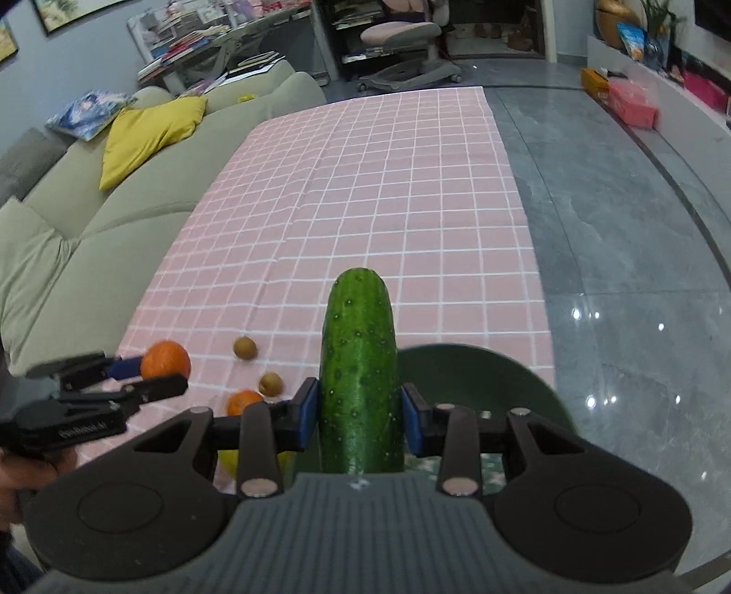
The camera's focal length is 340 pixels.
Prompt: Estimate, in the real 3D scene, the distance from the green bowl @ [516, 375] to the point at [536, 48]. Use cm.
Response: 309.6 cm

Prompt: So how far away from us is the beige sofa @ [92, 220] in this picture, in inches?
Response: 35.0 in

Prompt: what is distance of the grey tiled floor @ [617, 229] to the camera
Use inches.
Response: 32.4 in

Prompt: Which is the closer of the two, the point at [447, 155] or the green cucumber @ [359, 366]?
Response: the green cucumber @ [359, 366]

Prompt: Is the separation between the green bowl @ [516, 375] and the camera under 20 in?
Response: yep

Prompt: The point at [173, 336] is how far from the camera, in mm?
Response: 436 mm

